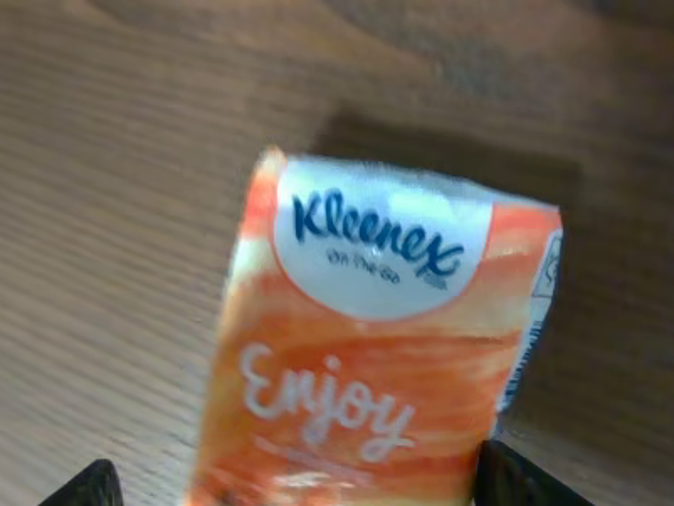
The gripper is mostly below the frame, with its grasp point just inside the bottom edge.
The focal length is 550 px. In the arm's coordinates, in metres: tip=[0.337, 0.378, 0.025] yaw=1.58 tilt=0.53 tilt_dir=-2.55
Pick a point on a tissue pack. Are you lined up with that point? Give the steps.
Tissue pack: at (380, 387)
Spot straight below the gripper: (282, 499)
Gap right in the picture ≈ 0.017 m
Gap up in the picture ≈ 0.021 m
Picture right, in the arm's axes = (cos(yaw), sin(yaw)) = (cos(1.58), sin(1.58)) = (-0.009, 1.000)
Picture up, in the arm's axes = (-sin(yaw), cos(yaw)) = (-1.000, -0.009)
Move = gap right · picture right + gap up · picture up = 0.017 · (-0.009, 1.000) + 0.021 · (-1.000, -0.009) = (-0.021, 0.017) m
Target = tip + move = (0.337, 0.378) + (-0.021, 0.017) = (0.316, 0.395) m
Distance to move = √((-0.021)² + 0.017²) = 0.027 m
Lined up (within 0.02 m)? 0.027 ≥ 0.02, so no
